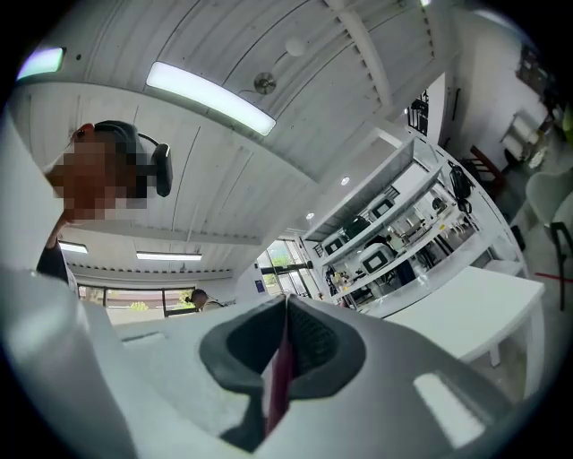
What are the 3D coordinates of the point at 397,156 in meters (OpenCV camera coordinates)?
(1.246, -0.815, 1.166)

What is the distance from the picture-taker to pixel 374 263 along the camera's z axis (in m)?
1.235

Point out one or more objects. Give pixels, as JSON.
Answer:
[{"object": "tablecloth", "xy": [279, 377]}]

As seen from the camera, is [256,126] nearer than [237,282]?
Yes

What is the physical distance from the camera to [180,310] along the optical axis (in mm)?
2978

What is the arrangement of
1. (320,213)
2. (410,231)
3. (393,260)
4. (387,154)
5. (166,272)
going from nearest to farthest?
(393,260)
(410,231)
(166,272)
(387,154)
(320,213)

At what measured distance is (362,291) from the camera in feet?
7.455

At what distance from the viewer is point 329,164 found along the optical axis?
2.320 m

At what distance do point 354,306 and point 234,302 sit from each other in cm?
366.9

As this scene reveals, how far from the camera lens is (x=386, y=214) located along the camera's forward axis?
1.186 m

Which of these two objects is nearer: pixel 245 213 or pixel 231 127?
pixel 231 127

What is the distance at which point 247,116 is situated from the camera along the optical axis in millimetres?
1028

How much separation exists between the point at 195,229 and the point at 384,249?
3043mm

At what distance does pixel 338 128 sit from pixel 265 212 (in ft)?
6.923

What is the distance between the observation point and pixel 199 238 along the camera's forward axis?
2.453 meters

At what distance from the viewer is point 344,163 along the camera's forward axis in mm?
2168

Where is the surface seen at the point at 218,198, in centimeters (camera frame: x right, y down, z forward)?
(-112.8, -50.2, 208.9)

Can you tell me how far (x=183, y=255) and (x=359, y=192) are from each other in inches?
118.40
